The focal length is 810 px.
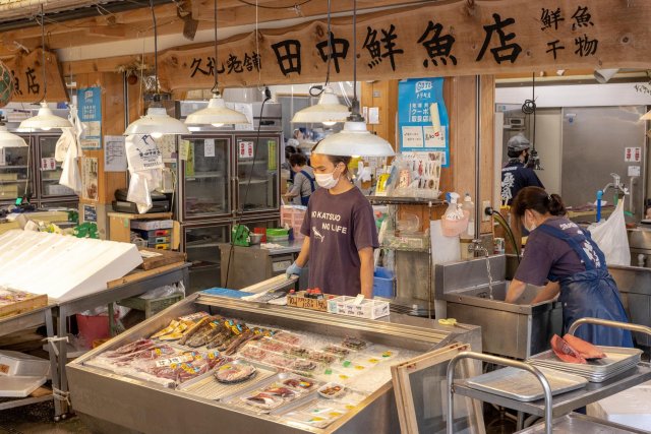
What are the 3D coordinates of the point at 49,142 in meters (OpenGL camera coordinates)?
(-4.56, 1.22, -13.38)

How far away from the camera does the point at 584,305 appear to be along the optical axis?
5.25 meters

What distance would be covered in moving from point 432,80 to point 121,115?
458 centimetres

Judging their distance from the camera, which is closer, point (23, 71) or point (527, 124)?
point (23, 71)

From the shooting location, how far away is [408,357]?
4.24 meters

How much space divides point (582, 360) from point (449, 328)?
993 millimetres

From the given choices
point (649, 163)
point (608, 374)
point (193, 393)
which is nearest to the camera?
point (608, 374)

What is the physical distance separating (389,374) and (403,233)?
280 centimetres

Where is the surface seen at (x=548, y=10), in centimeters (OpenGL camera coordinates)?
(147, 136, -534)

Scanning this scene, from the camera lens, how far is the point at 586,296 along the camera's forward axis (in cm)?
525

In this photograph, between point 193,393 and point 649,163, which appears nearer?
point 193,393

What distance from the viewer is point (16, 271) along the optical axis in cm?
675

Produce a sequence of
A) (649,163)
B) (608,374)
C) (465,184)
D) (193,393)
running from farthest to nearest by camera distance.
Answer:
(649,163)
(465,184)
(193,393)
(608,374)

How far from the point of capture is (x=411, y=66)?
6.21 metres

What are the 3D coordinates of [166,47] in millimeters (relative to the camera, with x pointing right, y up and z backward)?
(-1719, 1835, -8758)

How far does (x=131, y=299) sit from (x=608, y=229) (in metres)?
4.31

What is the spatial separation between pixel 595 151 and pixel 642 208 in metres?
1.07

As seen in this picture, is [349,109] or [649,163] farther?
[649,163]

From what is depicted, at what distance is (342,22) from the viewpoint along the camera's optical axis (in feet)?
21.7

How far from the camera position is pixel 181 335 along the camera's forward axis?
4.98 meters

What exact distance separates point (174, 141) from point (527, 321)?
550 centimetres

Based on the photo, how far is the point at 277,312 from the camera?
4871 millimetres

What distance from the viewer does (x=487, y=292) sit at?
21.2 ft
